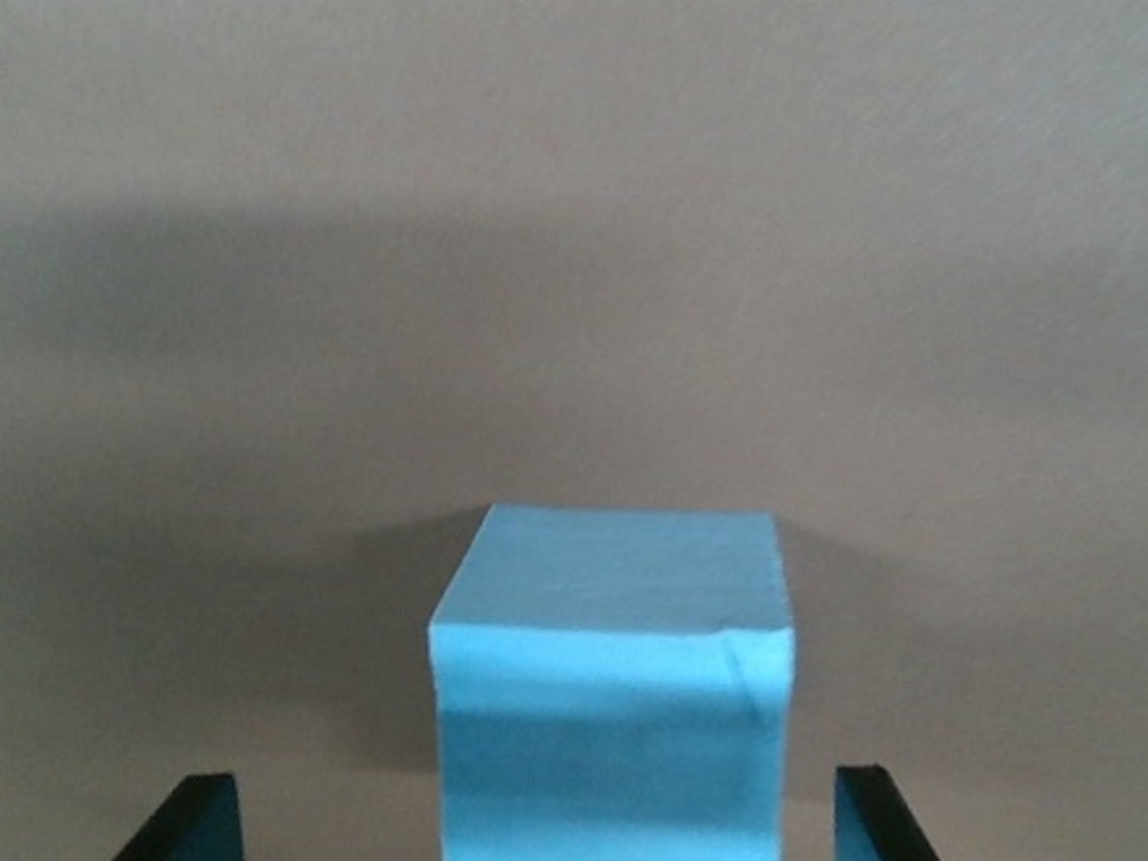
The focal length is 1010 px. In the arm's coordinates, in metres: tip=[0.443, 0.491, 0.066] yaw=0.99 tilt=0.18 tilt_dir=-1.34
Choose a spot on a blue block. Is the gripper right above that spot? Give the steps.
Blue block: at (609, 643)
Spot straight below the gripper: (540, 791)
Gap right in the picture: about 0.011 m
Gap up in the picture: about 0.027 m
Picture right, in the arm's axes = (cos(yaw), sin(yaw)) = (cos(0.99), sin(0.99)) = (0.549, 0.836)
Picture up, in the arm's axes = (-sin(yaw), cos(yaw)) = (-0.836, 0.549)
Move = gap right * picture right + gap up * picture up = 0.011 * (0.549, 0.836) + 0.027 * (-0.836, 0.549) = (-0.017, 0.024) m
Goal = tip + move = (0.443, 0.491) + (-0.017, 0.024) = (0.426, 0.515) m
Length of the move = sqrt((-0.017)^2 + 0.024^2) = 0.029 m
Lined up (within 0.02 m)? 0.029 >= 0.02, so no
